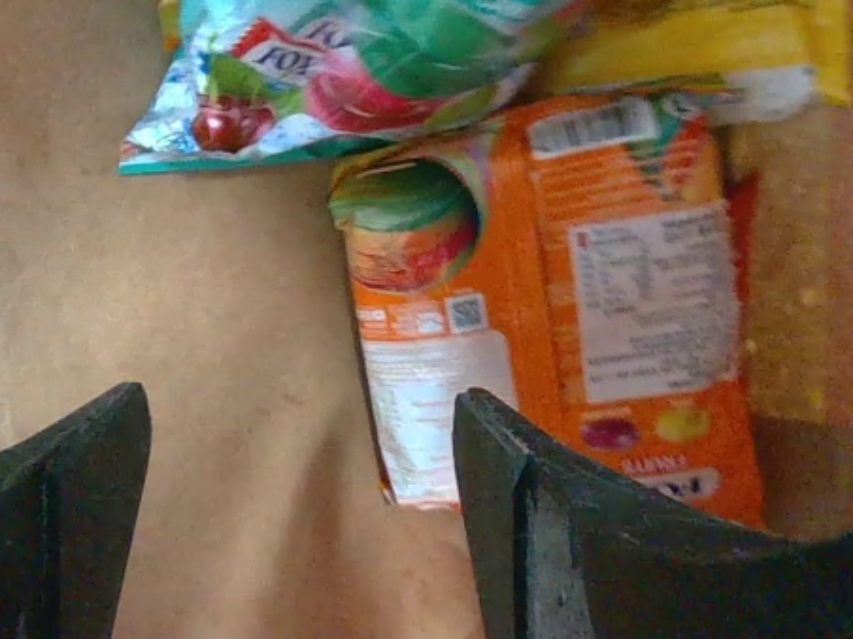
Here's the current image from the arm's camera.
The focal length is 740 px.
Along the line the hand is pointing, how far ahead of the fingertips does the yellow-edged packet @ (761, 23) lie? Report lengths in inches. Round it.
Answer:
6
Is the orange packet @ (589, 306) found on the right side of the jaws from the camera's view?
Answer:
Yes
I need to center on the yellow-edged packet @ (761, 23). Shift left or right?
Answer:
right
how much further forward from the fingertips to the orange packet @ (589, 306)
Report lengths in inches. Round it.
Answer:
3
